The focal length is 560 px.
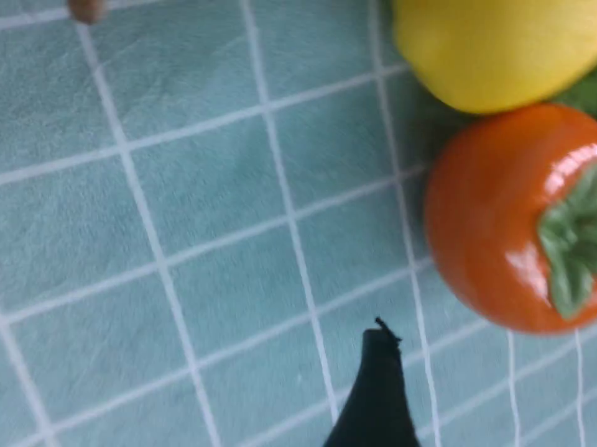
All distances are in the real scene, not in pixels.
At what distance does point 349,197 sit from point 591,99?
0.345 ft

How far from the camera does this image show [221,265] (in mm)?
194

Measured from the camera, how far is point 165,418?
19.6 cm

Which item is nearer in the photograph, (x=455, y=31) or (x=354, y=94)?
(x=455, y=31)

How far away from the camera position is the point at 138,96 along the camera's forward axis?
0.562ft

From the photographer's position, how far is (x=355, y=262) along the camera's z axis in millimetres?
220

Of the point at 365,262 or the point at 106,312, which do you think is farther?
the point at 365,262

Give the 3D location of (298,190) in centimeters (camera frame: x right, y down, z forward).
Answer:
(0.0, -1.2, 20.2)

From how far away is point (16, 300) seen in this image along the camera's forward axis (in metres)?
0.17

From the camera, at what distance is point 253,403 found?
212mm

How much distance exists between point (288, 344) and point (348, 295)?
0.03 m

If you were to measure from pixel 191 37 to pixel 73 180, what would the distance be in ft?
0.18

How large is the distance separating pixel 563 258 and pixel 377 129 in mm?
80

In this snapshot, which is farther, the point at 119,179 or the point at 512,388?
the point at 512,388

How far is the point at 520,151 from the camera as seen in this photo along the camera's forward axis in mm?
186

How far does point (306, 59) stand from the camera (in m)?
0.19

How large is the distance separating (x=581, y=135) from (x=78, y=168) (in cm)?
16.3

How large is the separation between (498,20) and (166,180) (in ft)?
0.37

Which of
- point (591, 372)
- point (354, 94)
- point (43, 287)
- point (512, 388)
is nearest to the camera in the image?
point (43, 287)

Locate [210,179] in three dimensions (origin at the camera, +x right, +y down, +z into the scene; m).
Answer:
(-0.029, -0.015, 0.186)

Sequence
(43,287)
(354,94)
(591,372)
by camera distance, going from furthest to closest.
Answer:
(591,372), (354,94), (43,287)

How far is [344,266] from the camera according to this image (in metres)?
0.22

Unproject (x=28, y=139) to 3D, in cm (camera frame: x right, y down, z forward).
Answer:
(-7.5, -2.3, 16.1)
